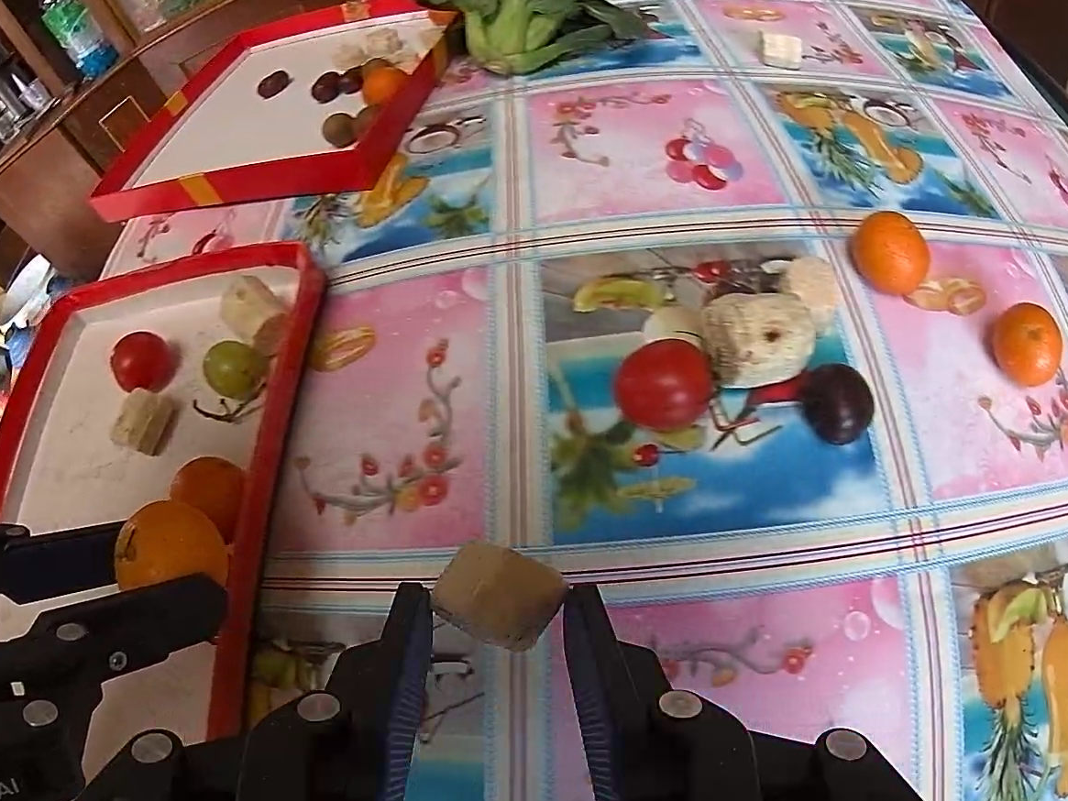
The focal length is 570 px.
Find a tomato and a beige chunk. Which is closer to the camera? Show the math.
Tomato: at (665, 383), depth: about 17.9 cm
Beige chunk: at (498, 597), depth: about 11.1 cm
Depths: 11.1 < 17.9
Closer to the camera: beige chunk
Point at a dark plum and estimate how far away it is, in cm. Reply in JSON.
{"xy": [835, 400], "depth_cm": 16.5}
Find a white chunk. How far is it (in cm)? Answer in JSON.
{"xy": [781, 49], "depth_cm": 26.0}
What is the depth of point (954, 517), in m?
0.16
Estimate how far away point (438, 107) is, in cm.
31.8
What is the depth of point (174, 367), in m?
0.26
